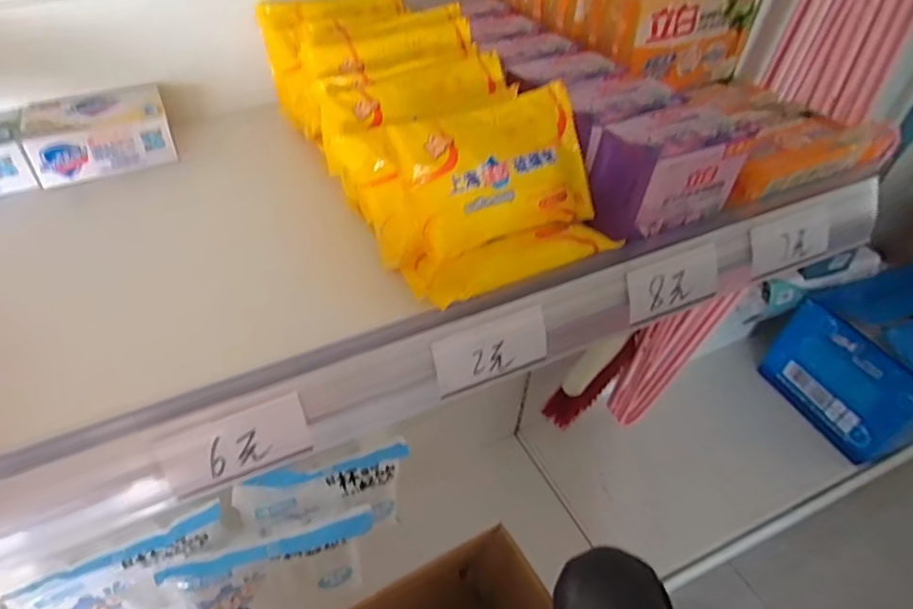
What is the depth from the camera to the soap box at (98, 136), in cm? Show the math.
Edges: (23, 149), (168, 120)
Actual size across the line of sight ≈ 11.2 cm
Apparent size = √((168 - 23)² + (149 - 120)²) = 148 px
Focal length ≈ 560 px
Distance = focal length · actual size / apparent size = 560 · 11.2 / 148 = 42.4 cm
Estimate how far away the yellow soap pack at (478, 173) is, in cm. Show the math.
Edges: (399, 227), (586, 174)
Actual size across the line of sight ≈ 10.7 cm
Apparent size = √((586 - 399)² + (227 - 174)²) = 194 px
Distance = focal length · actual size / apparent size = 560 · 10.7 / 194 = 30.9 cm
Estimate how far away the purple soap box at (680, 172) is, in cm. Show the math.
Edges: (589, 171), (740, 171)
Actual size across the line of sight ≈ 8.9 cm
Apparent size = 740 - 589 = 151 px
Distance = focal length · actual size / apparent size = 560 · 8.9 / 151 = 33.0 cm
